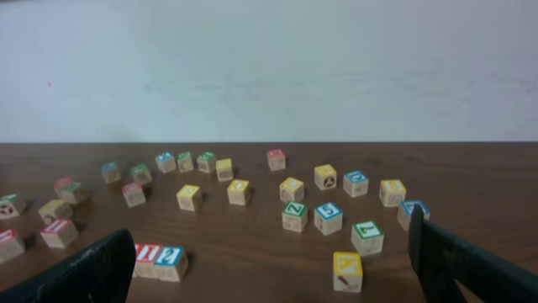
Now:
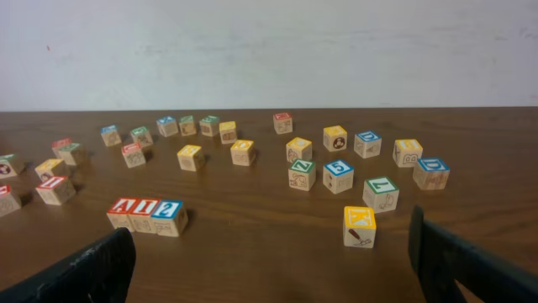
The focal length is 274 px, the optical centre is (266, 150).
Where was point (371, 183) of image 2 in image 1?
[358, 227]
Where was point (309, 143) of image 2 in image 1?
[301, 183]
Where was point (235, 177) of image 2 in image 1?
[232, 217]
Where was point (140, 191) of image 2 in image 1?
[141, 233]
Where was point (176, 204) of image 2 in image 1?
[178, 251]
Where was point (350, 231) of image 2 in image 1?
[339, 277]
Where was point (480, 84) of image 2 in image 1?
[459, 121]
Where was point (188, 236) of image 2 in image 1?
[189, 280]
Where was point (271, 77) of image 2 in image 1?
[264, 114]
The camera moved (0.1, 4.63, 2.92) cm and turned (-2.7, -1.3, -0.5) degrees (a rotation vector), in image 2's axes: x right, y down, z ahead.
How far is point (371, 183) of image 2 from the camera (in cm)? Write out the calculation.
Match in image 1: (358, 227)
Lens distortion: small
With the camera's turn undone = (358, 227) rotated by (2.7, 1.3, 0.5) degrees = (363, 215)
Parallax in y = 215 - 183 = 32 px
Pixels from centre = 215 - 150 = 65 px
Depth = (focal length × move down - pixels from centre × move ahead) / parallax = (274 × 4.63 - 65 × 2.92) / 32 = (1268.62 - 189.8) / 32 = 1078.82 / 32 = 33.7 cm
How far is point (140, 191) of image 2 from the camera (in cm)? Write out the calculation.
Match in image 1: (141, 233)
Lens distortion: small
With the camera's turn undone = (141, 233) rotated by (2.7, 1.3, 0.5) degrees = (149, 217)
Parallax in y = 217 - 191 = 26 px
Pixels from centre = 217 - 150 = 67 px
Depth = (focal length × move down - pixels from centre × move ahead) / parallax = (274 × 4.63 - 67 × 2.92) / 26 = (1268.62 - 195.64) / 26 = 1072.98 / 26 = 41.3 cm
